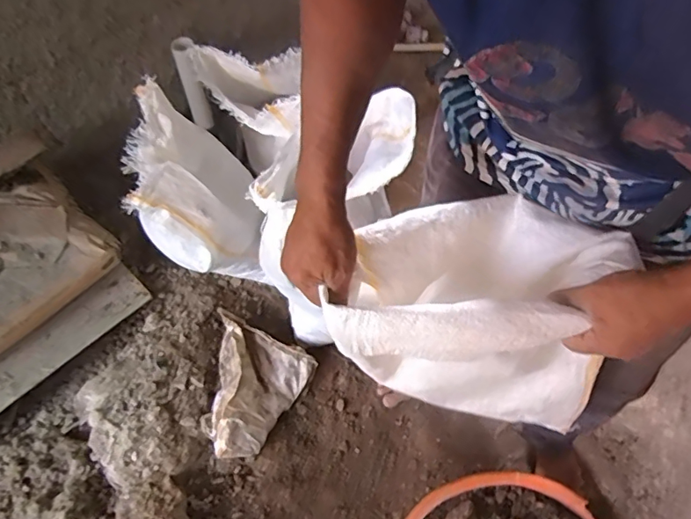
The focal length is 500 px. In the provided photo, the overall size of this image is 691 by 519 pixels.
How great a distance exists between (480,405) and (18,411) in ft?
3.162

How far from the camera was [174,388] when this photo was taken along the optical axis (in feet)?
3.532

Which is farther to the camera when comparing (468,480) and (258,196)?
(468,480)

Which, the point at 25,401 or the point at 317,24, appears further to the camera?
the point at 25,401

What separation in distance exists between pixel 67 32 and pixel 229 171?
49.1 centimetres

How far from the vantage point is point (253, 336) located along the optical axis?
1.154m

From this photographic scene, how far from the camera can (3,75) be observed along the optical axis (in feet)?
3.587

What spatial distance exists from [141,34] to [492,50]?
48.50 inches

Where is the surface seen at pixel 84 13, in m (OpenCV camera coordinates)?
(-0.587, -0.553, 1.126)

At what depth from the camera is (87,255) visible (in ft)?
3.563

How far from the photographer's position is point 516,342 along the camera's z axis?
485 mm

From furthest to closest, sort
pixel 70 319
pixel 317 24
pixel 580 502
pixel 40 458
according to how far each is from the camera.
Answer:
pixel 70 319
pixel 40 458
pixel 580 502
pixel 317 24

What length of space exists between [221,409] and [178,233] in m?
0.368

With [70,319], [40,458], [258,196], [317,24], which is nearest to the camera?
[317,24]

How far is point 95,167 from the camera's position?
1347 millimetres

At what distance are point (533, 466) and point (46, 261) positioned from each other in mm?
1112

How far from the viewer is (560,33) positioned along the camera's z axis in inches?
10.32

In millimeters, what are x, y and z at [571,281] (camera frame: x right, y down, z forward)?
(240, 24, 531)

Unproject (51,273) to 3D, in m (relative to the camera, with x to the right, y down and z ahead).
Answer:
(-0.618, 0.029, 1.051)

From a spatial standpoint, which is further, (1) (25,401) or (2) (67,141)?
(2) (67,141)

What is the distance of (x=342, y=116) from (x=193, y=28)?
44.44 inches

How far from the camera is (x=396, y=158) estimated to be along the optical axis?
2.903ft

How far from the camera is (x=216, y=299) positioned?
123.3 centimetres
